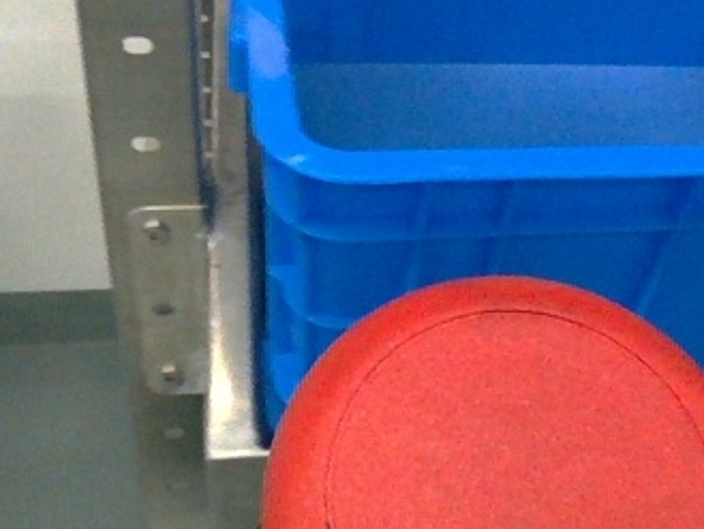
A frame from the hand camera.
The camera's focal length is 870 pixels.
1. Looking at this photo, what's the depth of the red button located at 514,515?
Approximately 63 millimeters
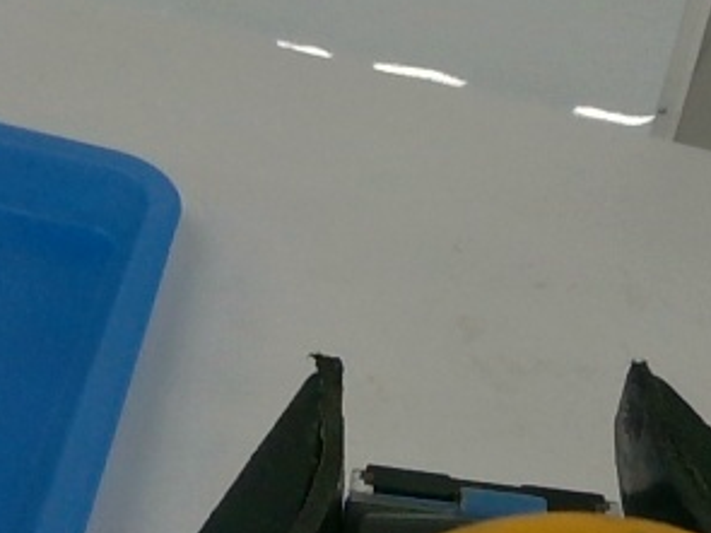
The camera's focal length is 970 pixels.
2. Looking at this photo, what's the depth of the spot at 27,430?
Approximately 347 millimeters
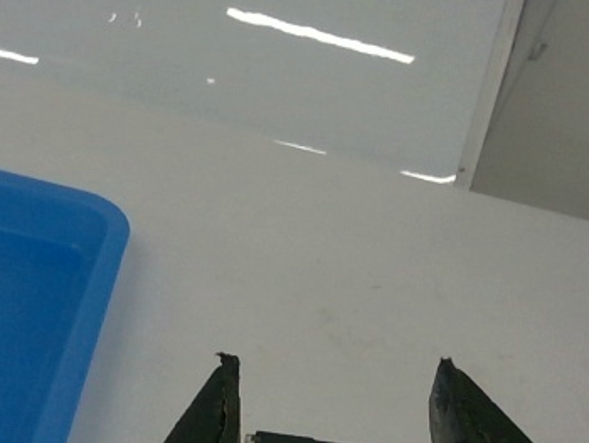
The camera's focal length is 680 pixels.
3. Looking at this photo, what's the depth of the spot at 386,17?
Approximately 671 millimeters
